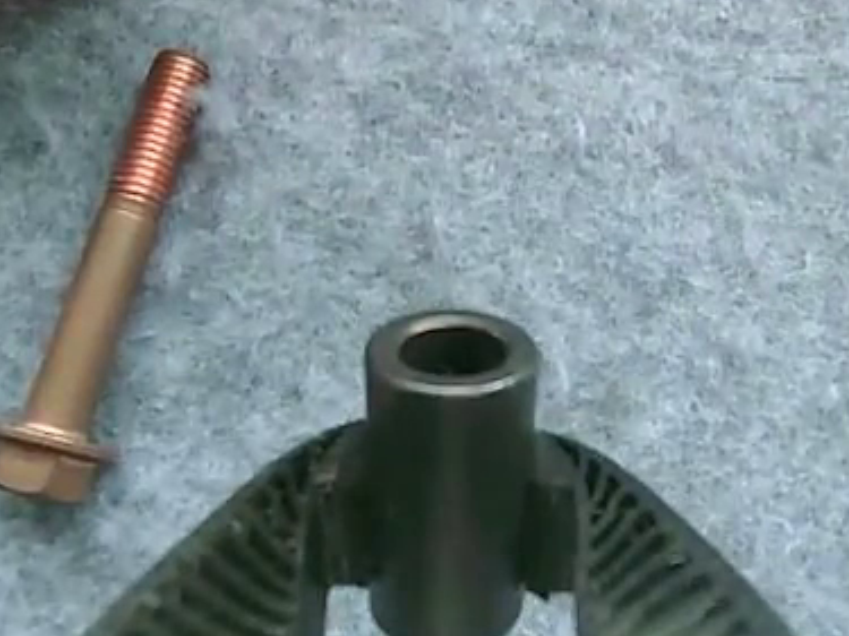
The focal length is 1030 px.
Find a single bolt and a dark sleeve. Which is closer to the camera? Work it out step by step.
Single bolt: pixel (112, 268), depth: about 16.3 cm
Dark sleeve: pixel (451, 404), depth: about 10.2 cm
Compare the depths: 10.2 < 16.3
Answer: dark sleeve
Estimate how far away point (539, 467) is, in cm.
11.4
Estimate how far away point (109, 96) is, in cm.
17.7
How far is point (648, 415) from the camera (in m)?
0.172
